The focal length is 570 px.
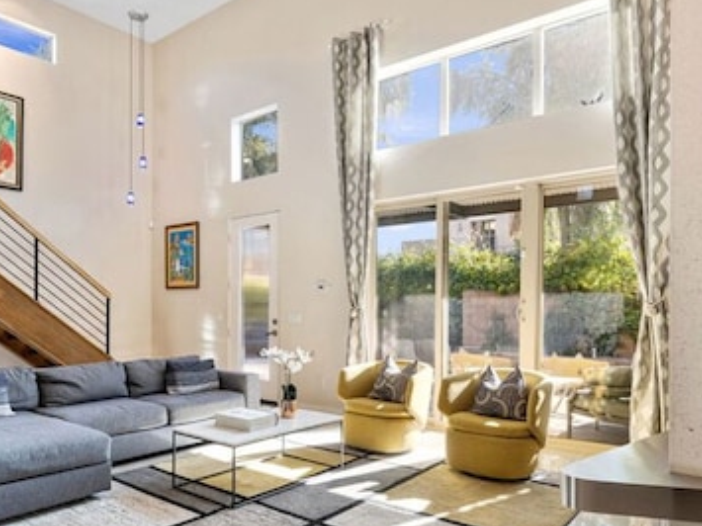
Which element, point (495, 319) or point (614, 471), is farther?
point (495, 319)

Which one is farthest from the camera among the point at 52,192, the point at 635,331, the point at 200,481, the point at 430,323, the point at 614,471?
the point at 52,192

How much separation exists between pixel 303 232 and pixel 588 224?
10.1 feet

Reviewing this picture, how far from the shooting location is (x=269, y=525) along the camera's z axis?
3.14m

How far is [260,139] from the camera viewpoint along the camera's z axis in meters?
7.61

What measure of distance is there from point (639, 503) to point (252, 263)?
18.4ft

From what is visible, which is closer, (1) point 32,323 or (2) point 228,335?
(1) point 32,323

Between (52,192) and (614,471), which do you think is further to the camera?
(52,192)

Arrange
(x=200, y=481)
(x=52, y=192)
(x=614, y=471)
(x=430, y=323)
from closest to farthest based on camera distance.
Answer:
1. (x=614, y=471)
2. (x=200, y=481)
3. (x=430, y=323)
4. (x=52, y=192)

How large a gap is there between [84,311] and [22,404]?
11.5ft

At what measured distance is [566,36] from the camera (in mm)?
5401

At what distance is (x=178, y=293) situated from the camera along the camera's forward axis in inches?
324

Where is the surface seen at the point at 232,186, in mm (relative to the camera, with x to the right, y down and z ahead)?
(-1637, -1007, 7675)

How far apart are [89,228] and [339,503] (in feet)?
19.6

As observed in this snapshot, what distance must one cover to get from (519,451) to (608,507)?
1.43 m

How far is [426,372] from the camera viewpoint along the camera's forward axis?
197 inches

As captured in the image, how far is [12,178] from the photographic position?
22.7ft

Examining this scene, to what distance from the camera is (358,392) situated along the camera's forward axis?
510 centimetres

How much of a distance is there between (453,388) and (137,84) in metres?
6.86

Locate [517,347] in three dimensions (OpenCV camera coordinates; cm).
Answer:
(152, 81, 544)

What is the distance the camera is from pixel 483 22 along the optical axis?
573cm

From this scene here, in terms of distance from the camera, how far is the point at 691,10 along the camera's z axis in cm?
310

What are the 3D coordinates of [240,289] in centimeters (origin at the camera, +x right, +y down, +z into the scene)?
(-153, 38, 758)
